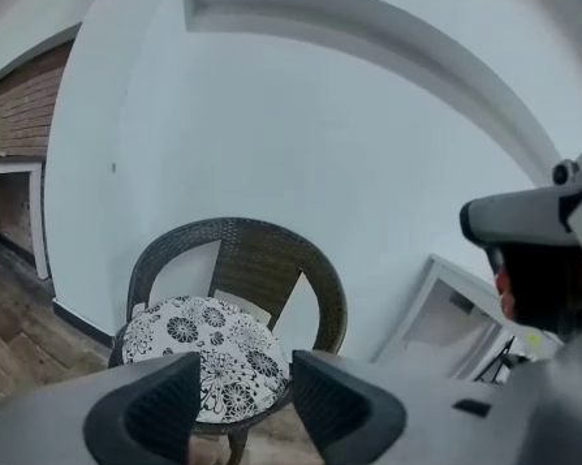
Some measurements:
**what is distance between the spot at (356, 324) and the spot at (111, 336)
Report lengths in cm.**
103.4

**What's the depth to the cushion @ (205, 343) in cm?**
39.4

**Report the depth value at the spot at (284, 173). Report lengths in cm.**
63.8

**The spot at (358, 190) nearer to the lens than the spot at (356, 324)? Reply YES or NO.**
YES.

**what depth is the spot at (267, 295) at
Report lengths in cm.**
59.5

**Need depth of the spot at (111, 336) from the camera. Report lengths in cm.**
51.9

**Let me know the depth of the spot at (110, 288). Report lengths in cm.**
49.1

